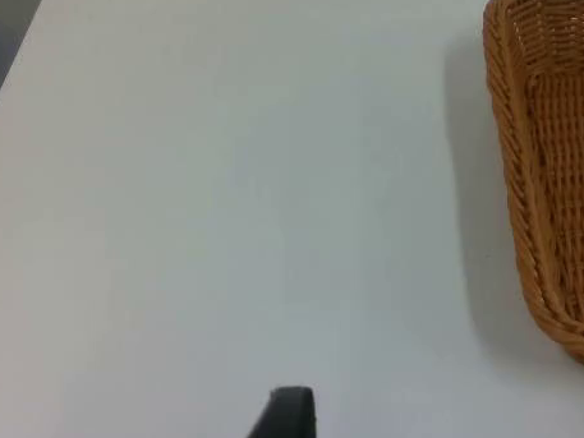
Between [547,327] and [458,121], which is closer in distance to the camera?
[547,327]

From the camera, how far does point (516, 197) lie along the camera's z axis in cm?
44.3

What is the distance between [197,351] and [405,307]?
0.12 m

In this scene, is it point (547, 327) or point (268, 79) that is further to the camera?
point (268, 79)

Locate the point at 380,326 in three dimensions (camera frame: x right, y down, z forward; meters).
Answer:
(0.050, 0.060, 0.438)

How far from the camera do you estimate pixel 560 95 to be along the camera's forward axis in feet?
1.79

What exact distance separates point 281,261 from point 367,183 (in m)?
0.08

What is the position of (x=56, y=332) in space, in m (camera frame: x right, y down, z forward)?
(-0.132, 0.064, 0.451)

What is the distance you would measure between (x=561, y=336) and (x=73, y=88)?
39.6 centimetres

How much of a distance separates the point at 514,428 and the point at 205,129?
29.3cm

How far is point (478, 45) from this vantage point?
0.60 metres

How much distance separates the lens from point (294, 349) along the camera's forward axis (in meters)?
0.43

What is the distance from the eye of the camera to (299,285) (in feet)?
1.51

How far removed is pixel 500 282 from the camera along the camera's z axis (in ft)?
1.48

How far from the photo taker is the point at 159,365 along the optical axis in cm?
43.0

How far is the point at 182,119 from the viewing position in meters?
0.57

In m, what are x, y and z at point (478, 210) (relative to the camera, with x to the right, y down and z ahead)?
(0.118, -0.006, 0.490)

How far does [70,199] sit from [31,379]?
13.3 cm

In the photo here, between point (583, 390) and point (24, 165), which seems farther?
point (24, 165)

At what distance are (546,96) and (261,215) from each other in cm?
22.1

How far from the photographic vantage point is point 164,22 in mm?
647
